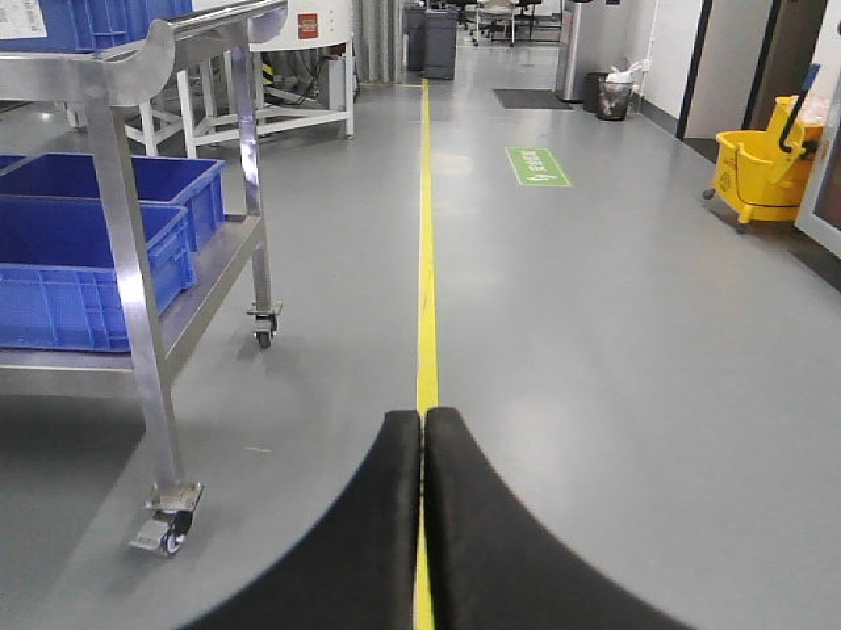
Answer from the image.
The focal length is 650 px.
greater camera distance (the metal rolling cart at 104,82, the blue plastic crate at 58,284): blue plastic crate
